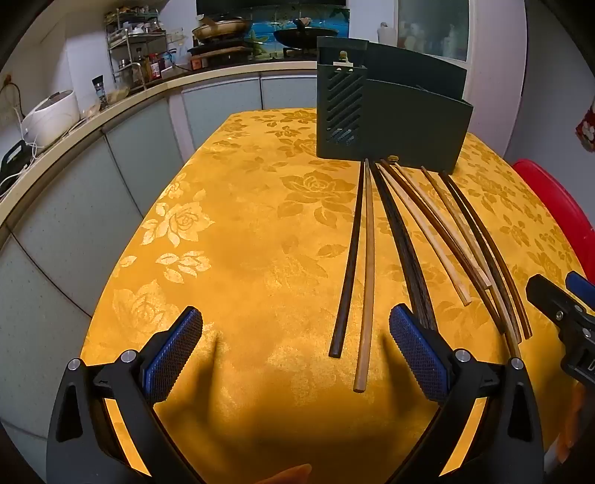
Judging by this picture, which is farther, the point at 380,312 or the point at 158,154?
the point at 158,154

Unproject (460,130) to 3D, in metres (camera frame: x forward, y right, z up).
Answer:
(0.224, 0.227, 0.157)

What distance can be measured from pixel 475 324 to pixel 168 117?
1197 mm

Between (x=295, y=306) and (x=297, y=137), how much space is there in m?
0.288

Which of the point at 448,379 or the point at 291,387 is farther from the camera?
the point at 291,387

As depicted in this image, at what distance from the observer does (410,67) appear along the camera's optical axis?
0.207m

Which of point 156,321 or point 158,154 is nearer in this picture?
point 156,321

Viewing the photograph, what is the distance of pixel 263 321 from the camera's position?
14.1cm

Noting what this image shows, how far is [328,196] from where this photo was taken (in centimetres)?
23.0

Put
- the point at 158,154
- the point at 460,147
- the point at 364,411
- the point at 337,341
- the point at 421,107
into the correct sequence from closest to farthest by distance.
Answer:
the point at 364,411 → the point at 337,341 → the point at 421,107 → the point at 460,147 → the point at 158,154

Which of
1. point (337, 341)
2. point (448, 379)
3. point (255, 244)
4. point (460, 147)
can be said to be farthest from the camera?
point (460, 147)

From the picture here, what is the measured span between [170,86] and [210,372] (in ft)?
3.644

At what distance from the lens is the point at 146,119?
0.661 m

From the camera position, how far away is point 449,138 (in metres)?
0.237

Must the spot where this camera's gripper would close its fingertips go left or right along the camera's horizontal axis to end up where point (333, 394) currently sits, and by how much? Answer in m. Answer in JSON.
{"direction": "right", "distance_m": 0.022}

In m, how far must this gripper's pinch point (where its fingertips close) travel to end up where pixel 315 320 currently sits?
0.022

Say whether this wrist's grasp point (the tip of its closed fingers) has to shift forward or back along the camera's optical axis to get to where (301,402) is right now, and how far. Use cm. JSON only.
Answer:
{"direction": "back", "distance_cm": 2.5}

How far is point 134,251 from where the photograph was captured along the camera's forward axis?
0.184 metres

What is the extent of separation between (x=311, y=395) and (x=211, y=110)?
107.7 cm

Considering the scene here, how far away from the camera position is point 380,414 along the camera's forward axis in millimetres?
97

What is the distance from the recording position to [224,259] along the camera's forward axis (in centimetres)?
17.7

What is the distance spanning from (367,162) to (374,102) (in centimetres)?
8.1

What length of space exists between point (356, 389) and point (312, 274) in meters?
0.087

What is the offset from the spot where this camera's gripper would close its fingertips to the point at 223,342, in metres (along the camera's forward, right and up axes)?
(0.000, -0.046, -0.028)

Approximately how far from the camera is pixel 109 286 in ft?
0.508

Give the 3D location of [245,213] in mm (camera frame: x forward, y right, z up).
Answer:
(215, -48, 29)

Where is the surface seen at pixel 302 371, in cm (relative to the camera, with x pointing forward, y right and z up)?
(11.9, 0.4, -7.4)
